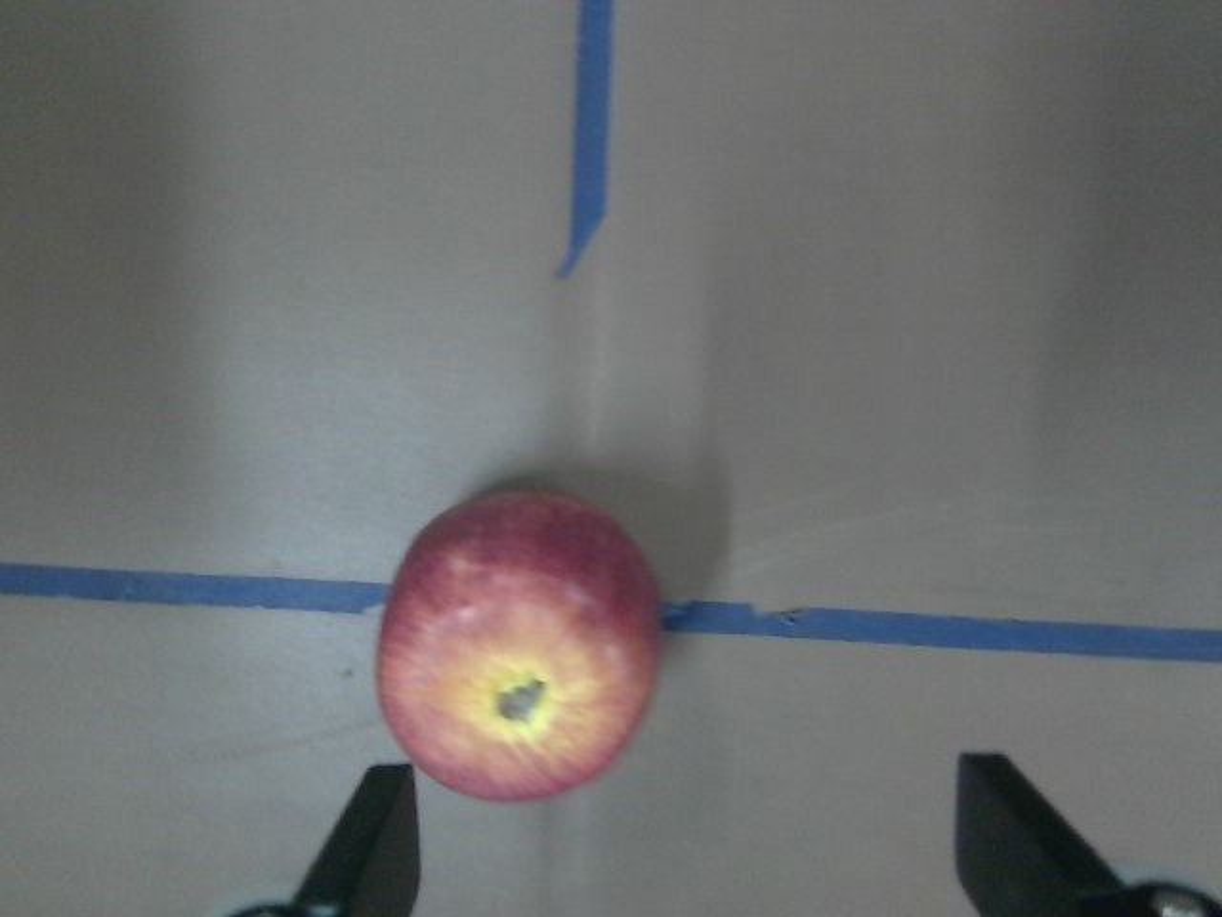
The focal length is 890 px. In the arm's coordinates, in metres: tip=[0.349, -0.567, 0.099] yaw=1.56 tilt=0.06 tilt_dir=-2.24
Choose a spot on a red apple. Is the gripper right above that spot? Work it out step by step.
Red apple: at (520, 640)
Spot straight below the gripper: (672, 622)
Gap right in the image ≈ -0.037 m
Gap up in the image ≈ 0.010 m (as if seen from straight overhead; perspective puts the point's pixel below the landing spot)
Image right, in the arm's axes = (cos(yaw), sin(yaw)) = (cos(1.56), sin(1.56)) = (0.011, 1.000)
Image up, in the arm's axes = (-sin(yaw), cos(yaw)) = (-1.000, 0.011)
Move = gap right × image right + gap up × image up = -0.037 × (0.011, 1.000) + 0.010 × (-1.000, 0.011) = (-0.010, -0.037) m
Target = tip + move = (0.349, -0.567) + (-0.010, -0.037) = (0.339, -0.604) m
Length of the move = √((-0.010)² + (-0.037)²) = 0.038 m
Lined up (within 0.02 m)? 0.038 ≥ 0.02, so no
